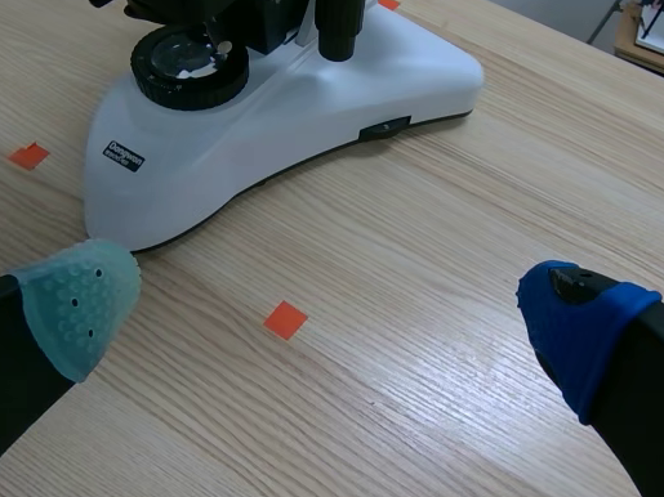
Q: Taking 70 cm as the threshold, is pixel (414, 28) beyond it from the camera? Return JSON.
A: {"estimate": false}
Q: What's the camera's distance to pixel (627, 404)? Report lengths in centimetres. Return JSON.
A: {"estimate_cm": 8.3}
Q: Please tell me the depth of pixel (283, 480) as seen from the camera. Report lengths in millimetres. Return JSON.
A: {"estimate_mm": 259}
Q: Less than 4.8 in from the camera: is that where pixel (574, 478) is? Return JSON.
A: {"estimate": false}
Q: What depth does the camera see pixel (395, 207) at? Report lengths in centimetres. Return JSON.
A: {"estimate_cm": 35.6}
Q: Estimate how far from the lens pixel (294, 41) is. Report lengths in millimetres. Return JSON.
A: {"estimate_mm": 312}
